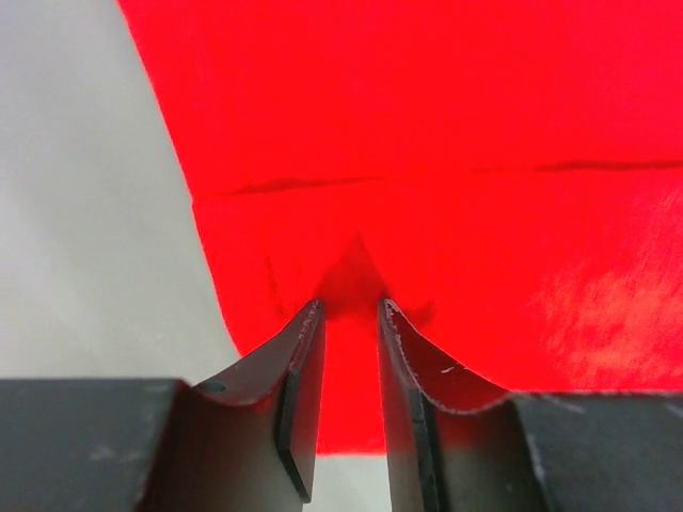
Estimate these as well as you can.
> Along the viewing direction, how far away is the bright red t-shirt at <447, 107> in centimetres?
11.9 centimeters
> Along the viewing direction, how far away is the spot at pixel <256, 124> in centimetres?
13.1 centimeters
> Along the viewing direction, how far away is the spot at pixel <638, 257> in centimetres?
12.4 centimeters
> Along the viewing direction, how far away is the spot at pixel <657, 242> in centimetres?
12.1 centimeters
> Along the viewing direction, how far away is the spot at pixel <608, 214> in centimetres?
12.1 centimeters
